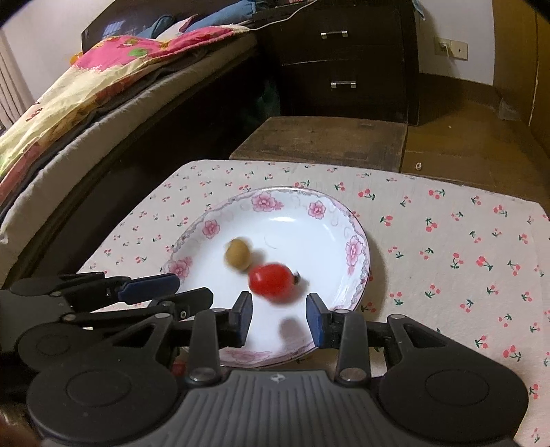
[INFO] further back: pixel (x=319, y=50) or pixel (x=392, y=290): pixel (x=319, y=50)
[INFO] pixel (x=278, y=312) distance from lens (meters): 0.21
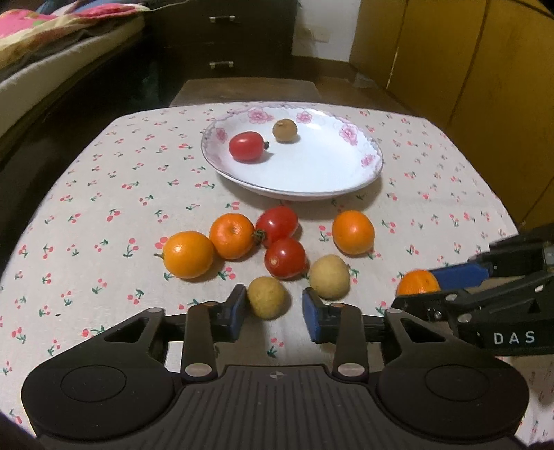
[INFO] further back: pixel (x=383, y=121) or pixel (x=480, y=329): pixel (x=383, y=121)
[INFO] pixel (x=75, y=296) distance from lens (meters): 0.15
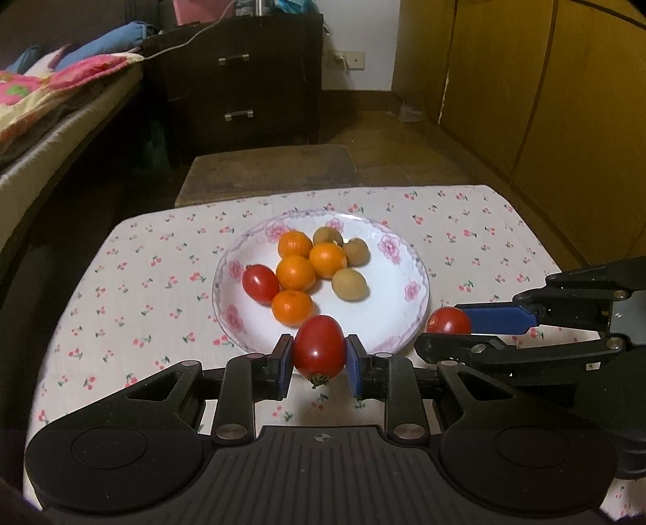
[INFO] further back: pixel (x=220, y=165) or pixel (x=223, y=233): pixel (x=220, y=165)
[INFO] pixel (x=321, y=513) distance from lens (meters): 0.04
